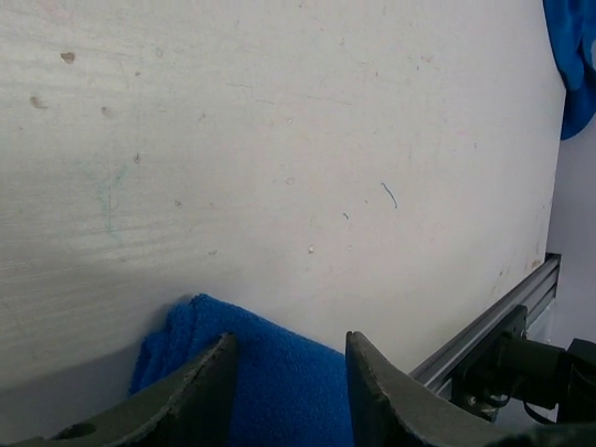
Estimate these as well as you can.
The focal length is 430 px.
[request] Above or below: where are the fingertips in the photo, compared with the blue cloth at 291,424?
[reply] above
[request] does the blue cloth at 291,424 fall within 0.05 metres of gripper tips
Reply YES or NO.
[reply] YES
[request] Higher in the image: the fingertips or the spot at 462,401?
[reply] the fingertips
